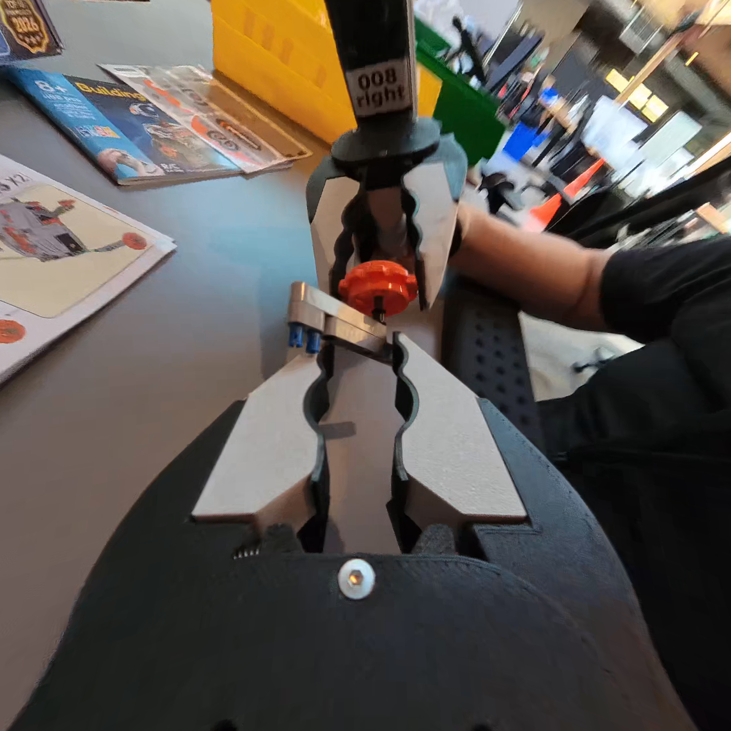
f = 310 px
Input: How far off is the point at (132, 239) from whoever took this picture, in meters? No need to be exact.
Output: 0.20
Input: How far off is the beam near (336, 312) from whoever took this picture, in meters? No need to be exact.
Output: 0.12
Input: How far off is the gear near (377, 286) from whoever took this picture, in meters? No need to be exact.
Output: 0.14
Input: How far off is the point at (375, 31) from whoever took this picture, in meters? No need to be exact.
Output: 0.17
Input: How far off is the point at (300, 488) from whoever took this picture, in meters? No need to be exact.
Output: 0.07
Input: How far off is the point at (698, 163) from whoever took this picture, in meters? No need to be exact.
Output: 4.40
